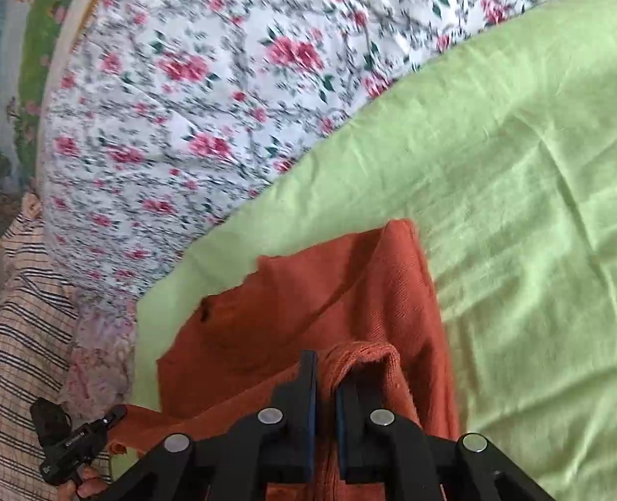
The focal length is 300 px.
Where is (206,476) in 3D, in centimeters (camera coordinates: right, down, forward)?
(-2.7, 5.6, 5.8)

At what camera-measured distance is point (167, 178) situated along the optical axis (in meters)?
0.36

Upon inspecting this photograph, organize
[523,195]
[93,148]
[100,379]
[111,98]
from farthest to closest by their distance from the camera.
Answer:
[100,379]
[93,148]
[111,98]
[523,195]

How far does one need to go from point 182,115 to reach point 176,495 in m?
0.34

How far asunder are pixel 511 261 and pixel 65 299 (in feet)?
3.19

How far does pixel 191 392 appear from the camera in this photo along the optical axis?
1.170ft

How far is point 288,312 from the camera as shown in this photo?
26.0 centimetres

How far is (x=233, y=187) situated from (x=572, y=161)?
356mm

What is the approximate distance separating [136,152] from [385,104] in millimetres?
292

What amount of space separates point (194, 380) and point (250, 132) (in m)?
0.32

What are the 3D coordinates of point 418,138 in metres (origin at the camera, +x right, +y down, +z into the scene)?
(0.084, -0.089, 0.214)

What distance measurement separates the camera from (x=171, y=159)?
339mm

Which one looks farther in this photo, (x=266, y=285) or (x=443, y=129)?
(x=266, y=285)

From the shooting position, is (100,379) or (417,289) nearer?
(417,289)

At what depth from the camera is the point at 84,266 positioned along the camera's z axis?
1.872 ft

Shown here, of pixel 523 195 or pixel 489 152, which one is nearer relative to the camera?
pixel 523 195

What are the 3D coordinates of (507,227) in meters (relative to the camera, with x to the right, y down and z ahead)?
(0.110, -0.016, 0.143)

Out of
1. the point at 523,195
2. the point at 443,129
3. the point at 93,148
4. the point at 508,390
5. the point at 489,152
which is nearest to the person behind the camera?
the point at 508,390

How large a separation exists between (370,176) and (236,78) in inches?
6.66

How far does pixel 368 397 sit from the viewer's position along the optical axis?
0.277 ft

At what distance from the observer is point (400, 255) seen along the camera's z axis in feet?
0.56

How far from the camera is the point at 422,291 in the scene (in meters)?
0.16

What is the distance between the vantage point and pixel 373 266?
0.18 metres
